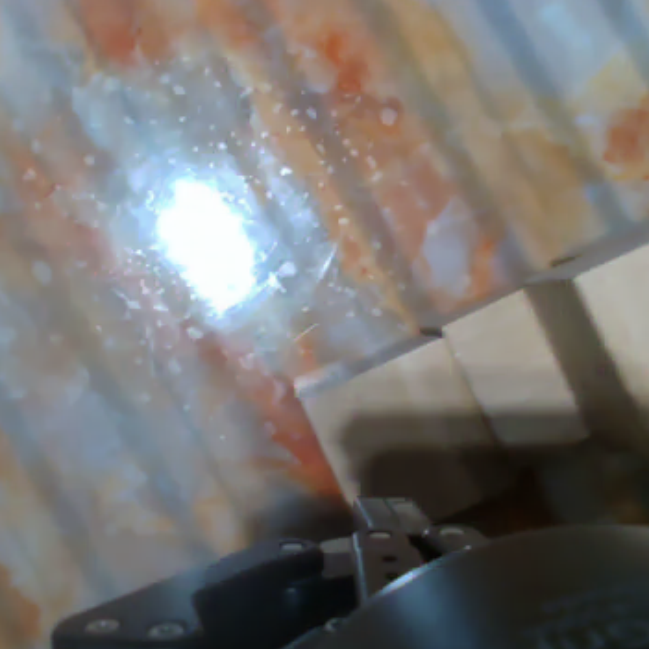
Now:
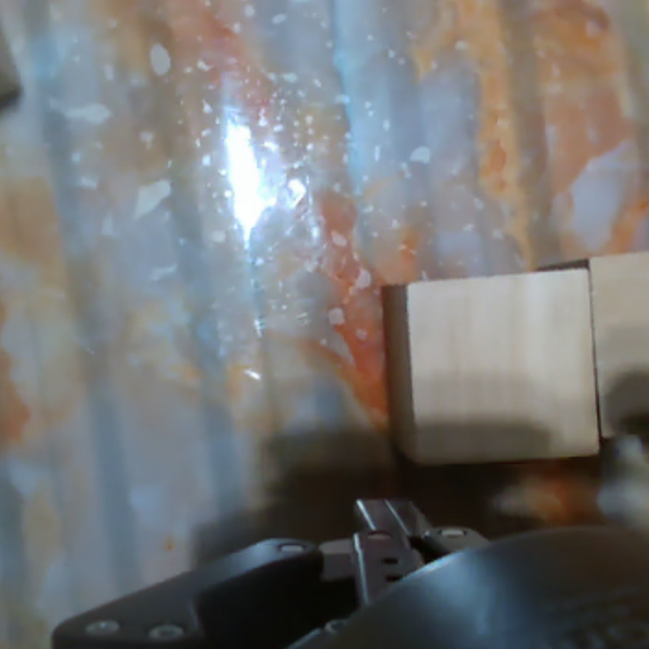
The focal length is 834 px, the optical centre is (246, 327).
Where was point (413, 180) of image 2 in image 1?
[289, 293]
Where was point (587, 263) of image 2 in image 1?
[440, 333]
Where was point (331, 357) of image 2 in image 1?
[278, 465]
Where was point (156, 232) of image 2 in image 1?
[90, 413]
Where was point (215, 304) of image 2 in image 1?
[162, 457]
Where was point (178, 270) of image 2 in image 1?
[121, 440]
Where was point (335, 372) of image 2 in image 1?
[285, 477]
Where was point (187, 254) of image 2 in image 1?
[123, 423]
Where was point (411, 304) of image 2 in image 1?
[311, 417]
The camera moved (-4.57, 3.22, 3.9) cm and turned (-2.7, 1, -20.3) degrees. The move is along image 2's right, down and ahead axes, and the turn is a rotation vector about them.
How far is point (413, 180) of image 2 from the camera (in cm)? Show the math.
Match in image 1: (289, 293)
Lens distortion: small
With the camera's turn undone = (289, 293) rotated by (2.7, -1, 20.3) degrees = (291, 269)
Shift in x = 291 − 413 = -122 px
Pixels from centre = 291 − 246 = 45 px
Depth = (focal length × move right − pixels from centre × move ahead) / shift = (834 × (-4.57) − 45 × 3.9) / (-122) = (-3811.38 − 175.5) / (-122) = -3986.88 / (-122) = 32.7 cm
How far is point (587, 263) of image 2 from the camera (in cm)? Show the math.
Match in image 1: (440, 333)
Lens distortion: small
With the camera's turn undone = (440, 333) rotated by (2.7, -1, 20.3) degrees = (418, 359)
Shift in x = 418 − 587 = -169 px
Pixels from centre = 418 − 246 = 172 px
Depth = (focal length × move right − pixels from centre × move ahead) / shift = (834 × (-4.57) − 172 × 3.9) / (-169) = (-3811.38 − 670.8) / (-169) = -4482.18 / (-169) = 26.5 cm
